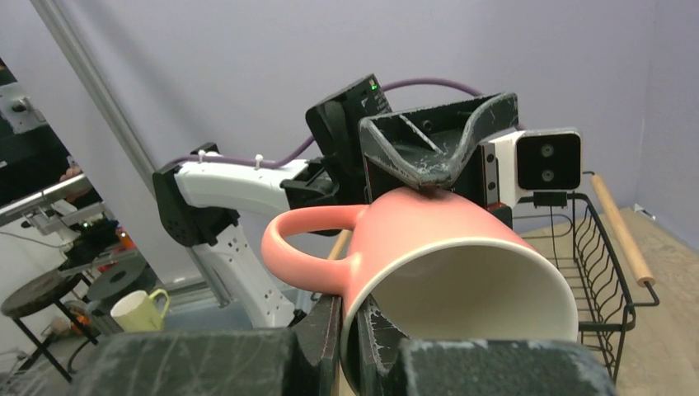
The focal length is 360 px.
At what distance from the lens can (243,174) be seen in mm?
404

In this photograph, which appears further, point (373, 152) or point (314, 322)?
point (373, 152)

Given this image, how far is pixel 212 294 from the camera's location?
3.234ft

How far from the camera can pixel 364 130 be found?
7.91 inches

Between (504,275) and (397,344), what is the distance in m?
0.093

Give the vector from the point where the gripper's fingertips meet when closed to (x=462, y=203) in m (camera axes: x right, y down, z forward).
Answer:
(0.048, -0.036, 0.007)

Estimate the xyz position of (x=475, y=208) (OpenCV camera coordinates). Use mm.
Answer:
(51, 2, 152)

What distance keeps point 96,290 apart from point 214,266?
87.9cm

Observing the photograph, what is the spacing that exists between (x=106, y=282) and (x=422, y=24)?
121.7cm

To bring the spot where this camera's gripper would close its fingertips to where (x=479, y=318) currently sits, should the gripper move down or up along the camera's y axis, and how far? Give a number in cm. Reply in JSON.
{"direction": "down", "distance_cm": 1.9}

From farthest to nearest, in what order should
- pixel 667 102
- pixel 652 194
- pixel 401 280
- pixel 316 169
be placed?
pixel 652 194
pixel 667 102
pixel 316 169
pixel 401 280

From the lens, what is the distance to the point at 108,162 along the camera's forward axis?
905 millimetres

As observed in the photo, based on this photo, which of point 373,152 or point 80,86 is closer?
point 373,152

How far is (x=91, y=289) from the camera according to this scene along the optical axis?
114.4cm

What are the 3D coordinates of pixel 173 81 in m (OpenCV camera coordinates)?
(-0.362, -0.241, 0.706)

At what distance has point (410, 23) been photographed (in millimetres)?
653

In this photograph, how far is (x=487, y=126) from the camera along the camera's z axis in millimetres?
207

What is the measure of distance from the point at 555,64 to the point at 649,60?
181 millimetres

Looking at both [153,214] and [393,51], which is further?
[153,214]

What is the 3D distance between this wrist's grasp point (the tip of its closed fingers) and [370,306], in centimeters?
3.7

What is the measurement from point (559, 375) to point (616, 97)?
0.883 m

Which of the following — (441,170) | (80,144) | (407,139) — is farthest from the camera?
(80,144)

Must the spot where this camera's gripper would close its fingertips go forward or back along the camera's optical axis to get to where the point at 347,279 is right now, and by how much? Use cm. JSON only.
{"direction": "back", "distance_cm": 1.9}

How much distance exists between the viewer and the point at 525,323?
150 mm

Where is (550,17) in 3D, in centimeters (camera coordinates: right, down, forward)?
(35.5, -33.7, 64.7)

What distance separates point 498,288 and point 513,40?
654mm

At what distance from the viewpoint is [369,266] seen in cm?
12.1
